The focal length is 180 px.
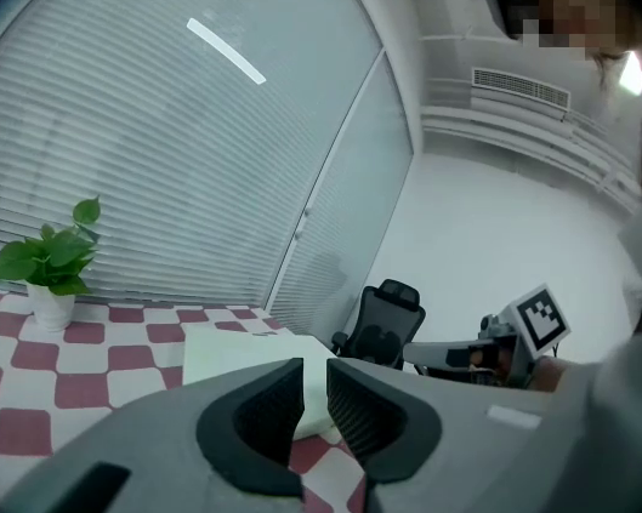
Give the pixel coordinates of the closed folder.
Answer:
(246, 355)

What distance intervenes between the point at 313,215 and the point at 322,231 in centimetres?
11.3

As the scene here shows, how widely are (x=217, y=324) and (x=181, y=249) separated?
0.24 m

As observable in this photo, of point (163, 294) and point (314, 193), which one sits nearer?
point (163, 294)

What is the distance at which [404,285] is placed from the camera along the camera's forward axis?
1346mm

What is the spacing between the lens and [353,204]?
1.07m

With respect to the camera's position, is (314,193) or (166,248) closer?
(166,248)

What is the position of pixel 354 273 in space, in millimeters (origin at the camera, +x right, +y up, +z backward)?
(267, -132, -1419)

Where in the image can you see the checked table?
[63,370]

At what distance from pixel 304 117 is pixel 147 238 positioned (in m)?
0.66

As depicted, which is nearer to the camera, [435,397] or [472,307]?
[435,397]

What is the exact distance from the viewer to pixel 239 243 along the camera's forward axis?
594 mm

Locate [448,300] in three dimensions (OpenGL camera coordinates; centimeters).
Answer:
(111.8, -36.5, -139.4)

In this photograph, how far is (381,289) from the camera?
1.37 meters

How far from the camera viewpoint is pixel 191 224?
0.45m

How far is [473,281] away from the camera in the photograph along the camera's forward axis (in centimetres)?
134.4

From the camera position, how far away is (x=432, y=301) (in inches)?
56.73

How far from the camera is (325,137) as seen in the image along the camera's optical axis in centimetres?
72.9

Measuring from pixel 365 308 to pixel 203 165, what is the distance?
4.355ft
